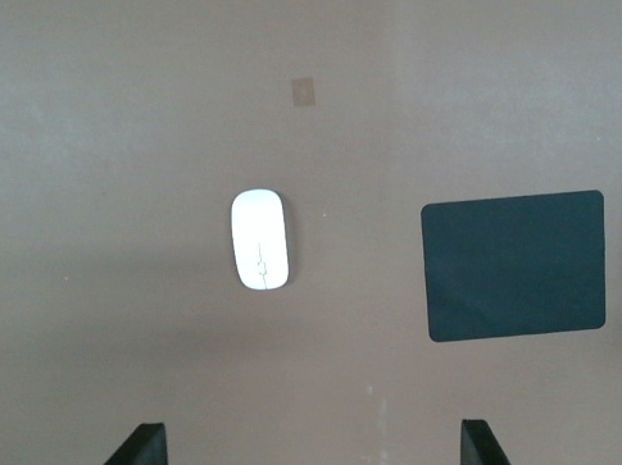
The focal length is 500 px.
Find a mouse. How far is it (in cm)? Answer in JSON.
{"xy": [259, 233], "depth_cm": 55.9}
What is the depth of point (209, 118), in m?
0.545
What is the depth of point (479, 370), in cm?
59.1
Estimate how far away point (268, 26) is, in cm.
52.9
